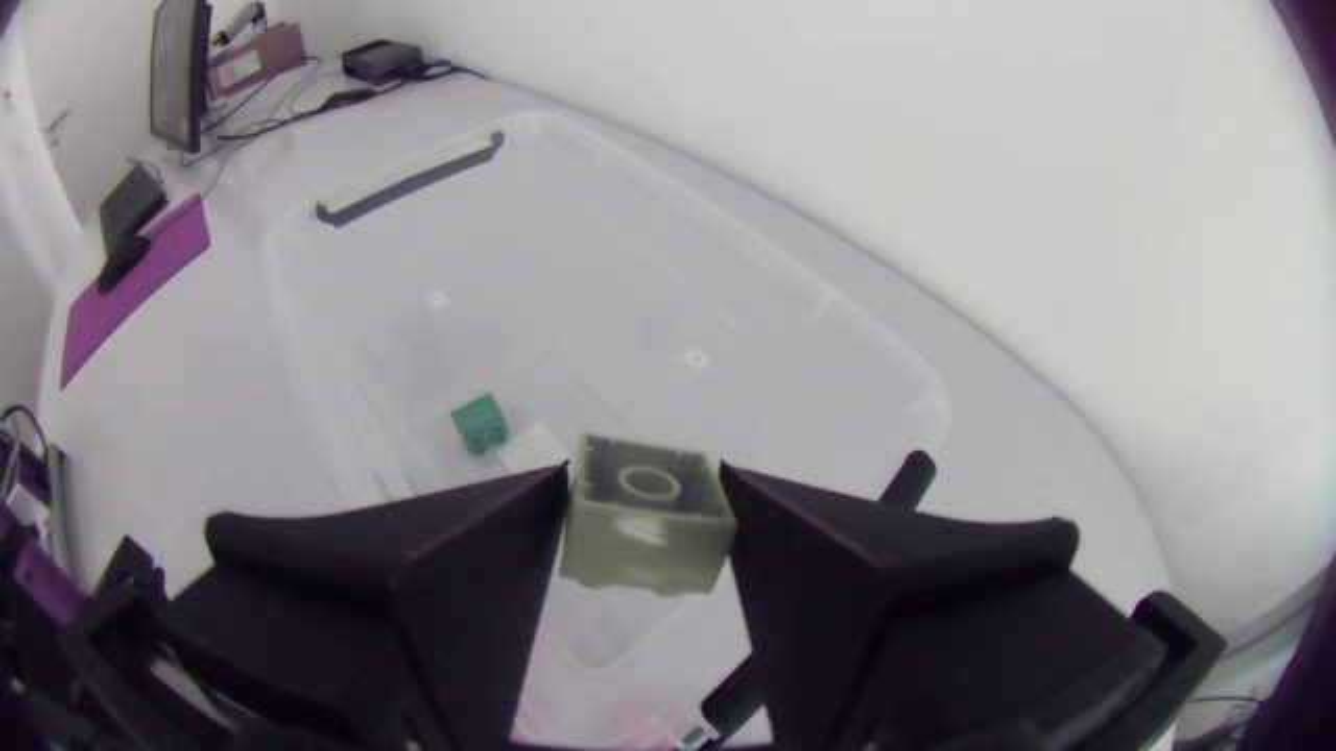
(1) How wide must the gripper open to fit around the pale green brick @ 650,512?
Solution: 36 mm.
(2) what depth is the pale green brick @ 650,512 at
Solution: 98 mm.
